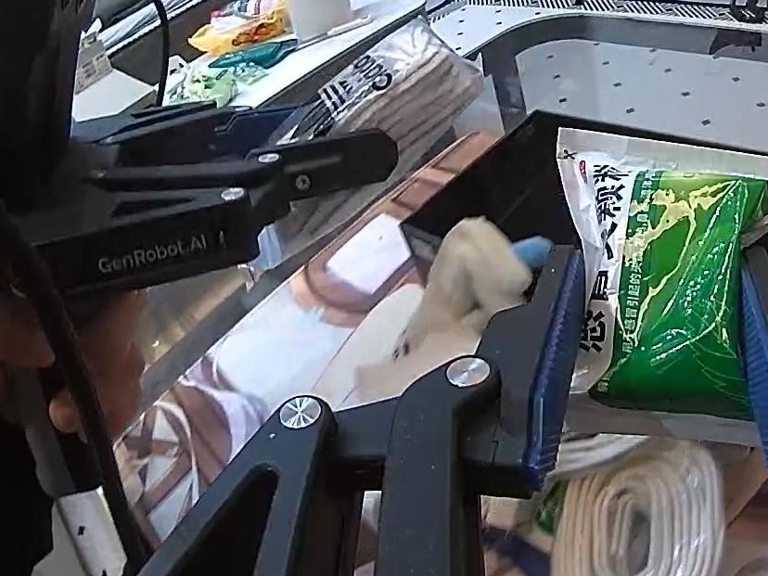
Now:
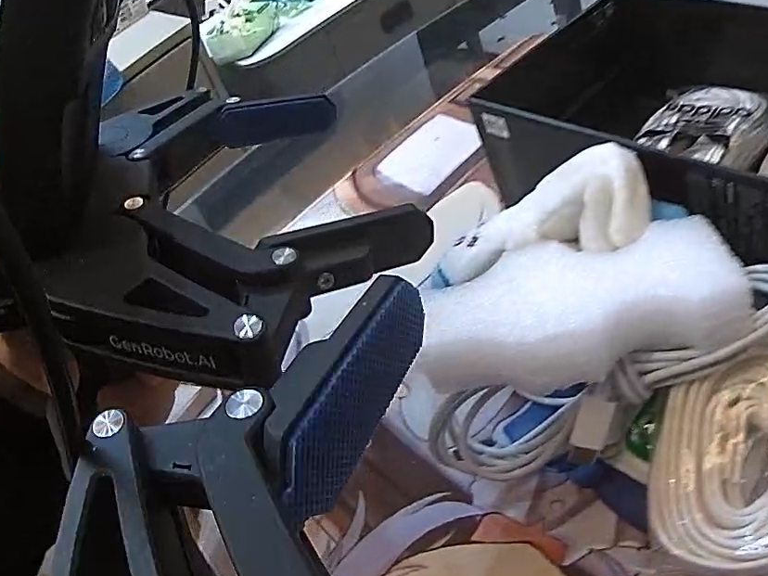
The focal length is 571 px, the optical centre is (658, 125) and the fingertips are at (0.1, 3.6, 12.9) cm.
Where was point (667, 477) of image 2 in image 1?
[565, 551]
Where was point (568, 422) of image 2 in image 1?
[486, 503]
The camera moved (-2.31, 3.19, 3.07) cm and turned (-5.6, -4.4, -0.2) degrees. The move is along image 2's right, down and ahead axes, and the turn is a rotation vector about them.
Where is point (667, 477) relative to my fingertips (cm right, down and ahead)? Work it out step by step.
Match in image 1: (565, 551)
Lens distortion: too large to triangulate
Estimated depth ≈ 14.3 cm
Right of the camera ≈ 0.2 cm
Down from the camera ≈ 10.2 cm
Offset = (right, down, depth) - fingertips = (0.2, 10.2, 14.3) - (0.1, 3.6, 12.9) = (0.1, 6.6, 1.4) cm
Would the fingertips close on that exact spot? no
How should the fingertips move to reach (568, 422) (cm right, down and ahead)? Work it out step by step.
Match in image 1: (486, 503)
Lens distortion: too large to triangulate
Estimated depth ≈ 16.2 cm
Right of the camera ≈ -2.9 cm
Down from the camera ≈ 9.4 cm
Offset = (right, down, depth) - fingertips = (-2.9, 9.4, 16.2) - (0.1, 3.6, 12.9) = (-3.0, 5.8, 3.3) cm
Would the fingertips close on that exact spot? no
